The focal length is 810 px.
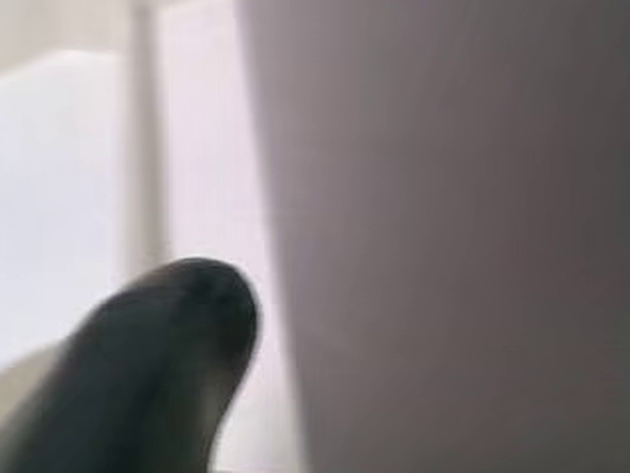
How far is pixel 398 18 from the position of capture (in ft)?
0.144

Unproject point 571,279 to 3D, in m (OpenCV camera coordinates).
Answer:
(0.014, 0.002, 0.043)

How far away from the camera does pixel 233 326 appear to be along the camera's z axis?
78 millimetres

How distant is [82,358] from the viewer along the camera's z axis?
73 millimetres

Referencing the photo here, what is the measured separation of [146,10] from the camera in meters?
0.292

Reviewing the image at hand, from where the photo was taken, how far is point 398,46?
0.146 feet

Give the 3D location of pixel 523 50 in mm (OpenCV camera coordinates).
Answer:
(10, -9, 39)

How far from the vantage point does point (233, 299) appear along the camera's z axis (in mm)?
81

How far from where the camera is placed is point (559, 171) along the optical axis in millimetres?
40

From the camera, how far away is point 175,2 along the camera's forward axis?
0.965ft

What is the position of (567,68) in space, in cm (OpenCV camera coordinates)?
(1.2, -0.8, 3.8)

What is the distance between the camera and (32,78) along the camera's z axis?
0.279 m
